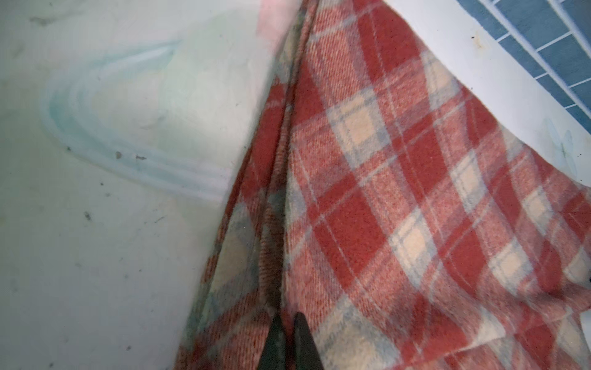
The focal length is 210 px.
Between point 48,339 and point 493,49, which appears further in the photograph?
point 493,49

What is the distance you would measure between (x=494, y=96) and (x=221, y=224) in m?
0.370

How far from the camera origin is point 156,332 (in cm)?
9.7

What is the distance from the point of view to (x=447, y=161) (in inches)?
6.43

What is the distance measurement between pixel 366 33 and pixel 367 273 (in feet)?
0.487

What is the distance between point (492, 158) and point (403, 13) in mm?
159

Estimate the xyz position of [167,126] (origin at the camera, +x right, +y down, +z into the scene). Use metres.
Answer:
(-0.065, -0.038, 0.111)

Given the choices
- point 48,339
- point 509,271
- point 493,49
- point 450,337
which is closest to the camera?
point 48,339

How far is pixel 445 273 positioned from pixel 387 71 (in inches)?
5.58

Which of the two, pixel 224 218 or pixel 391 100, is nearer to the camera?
pixel 224 218

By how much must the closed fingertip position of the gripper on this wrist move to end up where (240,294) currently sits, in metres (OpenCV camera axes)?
(-0.023, -0.007, 0.011)

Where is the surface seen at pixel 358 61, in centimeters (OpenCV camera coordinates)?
(4.7, -8.8, 13.8)

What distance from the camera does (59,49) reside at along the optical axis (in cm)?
9.7

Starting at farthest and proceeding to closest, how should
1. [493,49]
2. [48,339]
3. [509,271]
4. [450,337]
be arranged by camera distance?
[493,49]
[509,271]
[450,337]
[48,339]

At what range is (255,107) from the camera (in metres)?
0.131

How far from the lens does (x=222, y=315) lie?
0.336 feet

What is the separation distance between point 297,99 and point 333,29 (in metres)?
0.052

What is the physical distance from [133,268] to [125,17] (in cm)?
12.2

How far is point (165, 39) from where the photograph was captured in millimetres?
116

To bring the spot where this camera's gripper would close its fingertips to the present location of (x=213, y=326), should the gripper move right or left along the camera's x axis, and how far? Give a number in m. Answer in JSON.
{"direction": "left", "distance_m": 0.036}

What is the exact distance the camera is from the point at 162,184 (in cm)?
10.6

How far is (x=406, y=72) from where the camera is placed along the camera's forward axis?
14.8 cm

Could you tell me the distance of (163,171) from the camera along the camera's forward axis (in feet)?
0.352

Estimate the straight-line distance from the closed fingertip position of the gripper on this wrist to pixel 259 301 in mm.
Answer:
17

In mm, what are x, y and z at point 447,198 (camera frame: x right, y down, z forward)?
(125, -2, 161)

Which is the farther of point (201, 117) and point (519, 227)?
point (519, 227)

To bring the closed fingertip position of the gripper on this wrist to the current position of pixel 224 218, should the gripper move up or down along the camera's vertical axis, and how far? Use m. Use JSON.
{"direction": "up", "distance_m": 0.042}
